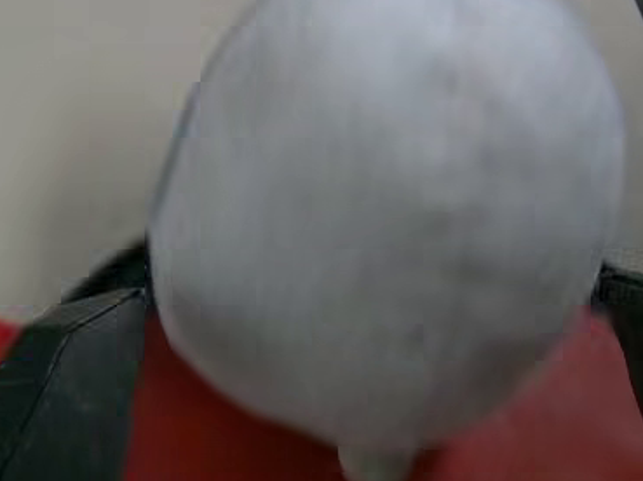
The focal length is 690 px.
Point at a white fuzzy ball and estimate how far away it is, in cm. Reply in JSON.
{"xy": [389, 204], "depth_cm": 8.5}
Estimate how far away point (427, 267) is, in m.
0.085
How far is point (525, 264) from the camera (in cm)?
8.7
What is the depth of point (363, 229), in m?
0.085
